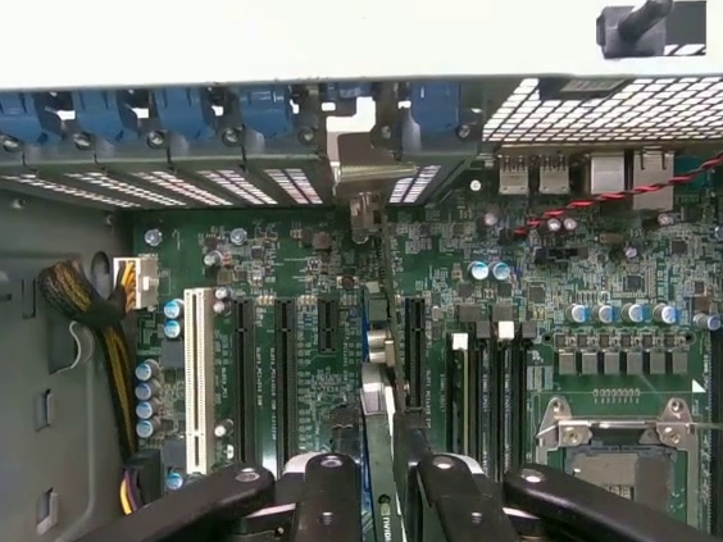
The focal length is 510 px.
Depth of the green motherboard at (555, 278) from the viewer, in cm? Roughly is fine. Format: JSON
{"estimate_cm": 24}
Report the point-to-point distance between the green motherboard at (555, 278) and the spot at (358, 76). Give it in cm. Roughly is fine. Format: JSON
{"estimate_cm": 18}
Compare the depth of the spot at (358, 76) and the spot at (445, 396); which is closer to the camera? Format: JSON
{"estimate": "spot at (358, 76)"}
